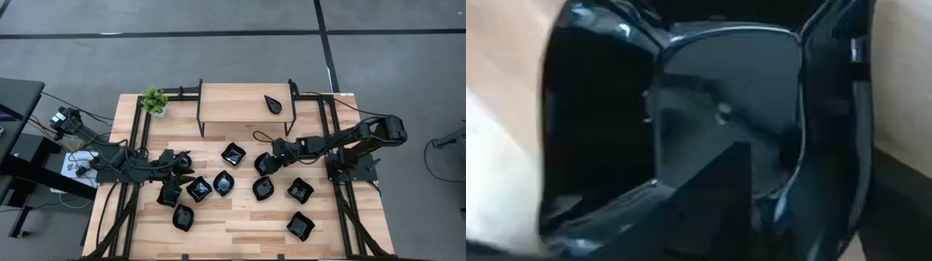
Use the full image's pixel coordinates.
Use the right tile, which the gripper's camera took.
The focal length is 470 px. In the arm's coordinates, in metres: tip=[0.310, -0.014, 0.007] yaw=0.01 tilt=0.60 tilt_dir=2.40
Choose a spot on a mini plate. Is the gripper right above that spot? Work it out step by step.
Mini plate: at (713, 106)
Spot straight below the gripper: (801, 160)
Error right in the image ≈ -0.013 m
Error up in the image ≈ 0.012 m
Image right, in the arm's axes = (cos(yaw), sin(yaw)) = (cos(0.01), sin(0.01)) = (1.000, 0.010)
Image up, in the arm's axes = (-sin(yaw), cos(yaw)) = (-0.010, 1.000)
Move = error right * image right + error up * image up = -0.013 * (1.000, 0.010) + 0.012 * (-0.010, 1.000) = (-0.013, 0.012) m
Goal = tip + move = (0.310, -0.014) + (-0.013, 0.012) = (0.297, -0.002) m
Length of the move = sqrt((-0.013)^2 + 0.012^2) = 0.018 m
Lined up (within 0.02 m)? 0.018 < 0.02, so yes
